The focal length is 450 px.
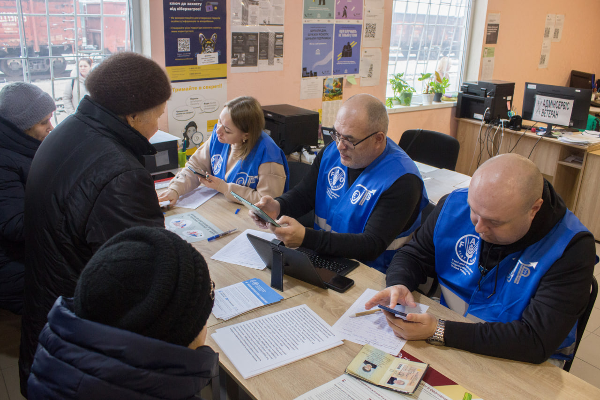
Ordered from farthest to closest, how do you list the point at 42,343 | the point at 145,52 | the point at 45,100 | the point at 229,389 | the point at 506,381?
the point at 145,52, the point at 45,100, the point at 229,389, the point at 506,381, the point at 42,343

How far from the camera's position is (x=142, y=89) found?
1.40m

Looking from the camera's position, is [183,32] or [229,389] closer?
[229,389]

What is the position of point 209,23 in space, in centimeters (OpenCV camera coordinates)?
(-67, -130, 329)

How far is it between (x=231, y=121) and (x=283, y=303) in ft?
4.33

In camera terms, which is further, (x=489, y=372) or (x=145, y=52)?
(x=145, y=52)

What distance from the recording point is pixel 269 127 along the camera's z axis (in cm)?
357

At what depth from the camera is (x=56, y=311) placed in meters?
0.78

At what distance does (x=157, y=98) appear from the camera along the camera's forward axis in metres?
1.45

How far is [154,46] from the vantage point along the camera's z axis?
313 cm

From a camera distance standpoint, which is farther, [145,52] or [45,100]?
[145,52]

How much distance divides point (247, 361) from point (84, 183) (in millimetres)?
699

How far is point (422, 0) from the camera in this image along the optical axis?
495cm

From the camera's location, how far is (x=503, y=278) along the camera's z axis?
5.19ft

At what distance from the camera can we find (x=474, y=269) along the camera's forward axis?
5.48 ft

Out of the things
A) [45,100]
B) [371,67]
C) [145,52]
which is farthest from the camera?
[371,67]

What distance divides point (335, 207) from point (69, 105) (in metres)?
2.07

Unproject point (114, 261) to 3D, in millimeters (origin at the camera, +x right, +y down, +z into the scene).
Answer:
(-316, 105, 756)

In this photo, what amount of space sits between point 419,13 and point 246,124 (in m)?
3.34

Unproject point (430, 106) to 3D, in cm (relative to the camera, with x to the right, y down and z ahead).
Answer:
(151, -108, 517)

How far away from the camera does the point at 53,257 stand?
4.43 ft

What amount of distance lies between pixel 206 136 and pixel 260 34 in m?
0.93

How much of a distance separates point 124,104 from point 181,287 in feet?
2.73
